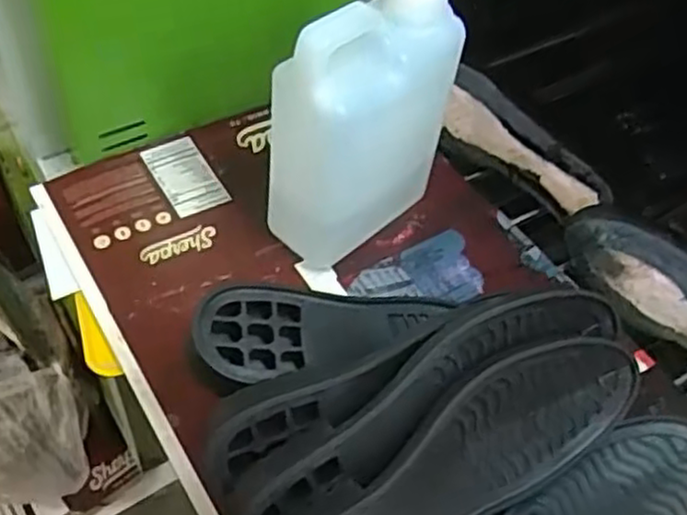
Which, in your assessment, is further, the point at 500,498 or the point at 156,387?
the point at 156,387

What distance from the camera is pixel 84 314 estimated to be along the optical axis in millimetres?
527

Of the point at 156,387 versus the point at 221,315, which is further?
the point at 156,387

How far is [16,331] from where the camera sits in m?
1.118

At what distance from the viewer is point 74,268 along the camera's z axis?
1.790 feet

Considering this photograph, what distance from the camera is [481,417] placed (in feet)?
1.337

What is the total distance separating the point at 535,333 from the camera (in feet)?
1.426

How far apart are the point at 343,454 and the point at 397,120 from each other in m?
0.222

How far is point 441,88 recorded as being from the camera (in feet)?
1.715

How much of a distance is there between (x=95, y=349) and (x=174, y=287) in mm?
72

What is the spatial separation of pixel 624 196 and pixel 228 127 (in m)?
0.349

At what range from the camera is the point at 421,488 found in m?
0.386

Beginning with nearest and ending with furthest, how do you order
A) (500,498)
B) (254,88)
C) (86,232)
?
(500,498), (86,232), (254,88)

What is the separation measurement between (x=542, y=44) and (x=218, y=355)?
0.630 m

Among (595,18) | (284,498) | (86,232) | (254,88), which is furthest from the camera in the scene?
(595,18)

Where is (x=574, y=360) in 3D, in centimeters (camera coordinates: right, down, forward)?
(13.5, 6.0, 43.5)

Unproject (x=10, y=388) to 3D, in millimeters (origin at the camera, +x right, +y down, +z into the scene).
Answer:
(-481, 190, 1045)

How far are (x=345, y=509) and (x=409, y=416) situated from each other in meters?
0.062

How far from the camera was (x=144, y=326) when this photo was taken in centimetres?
51.5

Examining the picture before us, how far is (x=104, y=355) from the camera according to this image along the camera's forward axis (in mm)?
506

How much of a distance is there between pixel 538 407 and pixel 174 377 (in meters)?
0.231

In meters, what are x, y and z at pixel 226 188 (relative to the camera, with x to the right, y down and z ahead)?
(-0.099, -0.058, 0.618)

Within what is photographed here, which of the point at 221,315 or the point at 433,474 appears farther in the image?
the point at 221,315
